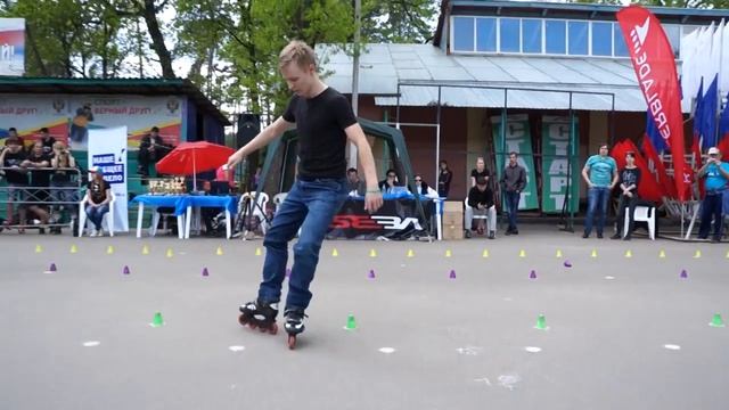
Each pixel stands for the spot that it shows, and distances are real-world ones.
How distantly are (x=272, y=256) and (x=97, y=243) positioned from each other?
7372 mm

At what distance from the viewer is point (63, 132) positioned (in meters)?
15.9

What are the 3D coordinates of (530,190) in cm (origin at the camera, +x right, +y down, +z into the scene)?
(469, -40, 1858)

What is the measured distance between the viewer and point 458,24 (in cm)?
2228

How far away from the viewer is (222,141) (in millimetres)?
24500

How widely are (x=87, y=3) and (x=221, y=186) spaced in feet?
47.7

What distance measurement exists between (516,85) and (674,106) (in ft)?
16.9

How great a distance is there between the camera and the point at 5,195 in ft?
48.6

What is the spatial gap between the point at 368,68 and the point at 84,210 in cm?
963

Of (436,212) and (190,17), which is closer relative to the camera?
(436,212)

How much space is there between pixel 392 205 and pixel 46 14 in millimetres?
17198

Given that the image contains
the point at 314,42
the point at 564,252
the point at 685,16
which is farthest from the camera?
the point at 685,16

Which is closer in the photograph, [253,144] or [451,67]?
[253,144]

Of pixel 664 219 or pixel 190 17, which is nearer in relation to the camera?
pixel 664 219

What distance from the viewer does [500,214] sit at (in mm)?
17703

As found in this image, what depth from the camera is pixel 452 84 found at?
52.6 feet

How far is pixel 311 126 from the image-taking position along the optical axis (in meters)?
4.36

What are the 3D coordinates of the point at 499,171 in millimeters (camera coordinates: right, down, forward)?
(3634, -905, 17672)

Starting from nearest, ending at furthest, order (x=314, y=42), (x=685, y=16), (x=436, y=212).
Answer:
1. (x=436, y=212)
2. (x=314, y=42)
3. (x=685, y=16)

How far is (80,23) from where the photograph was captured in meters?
25.4

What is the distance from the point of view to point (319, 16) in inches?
585

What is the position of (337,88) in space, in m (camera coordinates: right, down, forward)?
(-0.70, -3.05, 17.17)

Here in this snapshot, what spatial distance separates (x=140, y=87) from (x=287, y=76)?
1214cm
